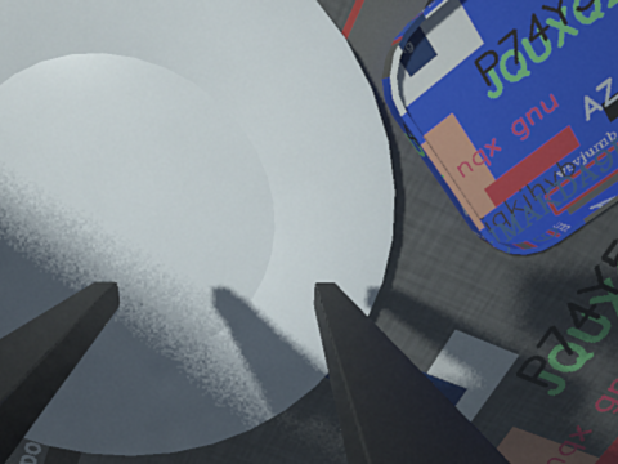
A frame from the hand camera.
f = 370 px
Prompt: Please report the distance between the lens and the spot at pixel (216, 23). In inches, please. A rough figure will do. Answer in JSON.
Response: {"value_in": 6}

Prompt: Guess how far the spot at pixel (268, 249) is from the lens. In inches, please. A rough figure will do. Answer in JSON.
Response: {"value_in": 7}

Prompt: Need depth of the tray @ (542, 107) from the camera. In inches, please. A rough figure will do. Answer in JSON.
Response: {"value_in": 7}

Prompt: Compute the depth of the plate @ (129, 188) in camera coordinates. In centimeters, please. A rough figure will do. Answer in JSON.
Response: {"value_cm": 17}

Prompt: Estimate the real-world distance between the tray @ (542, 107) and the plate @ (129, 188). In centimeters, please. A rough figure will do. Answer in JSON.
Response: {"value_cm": 19}

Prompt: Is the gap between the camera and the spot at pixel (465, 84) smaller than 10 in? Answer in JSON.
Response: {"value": true}

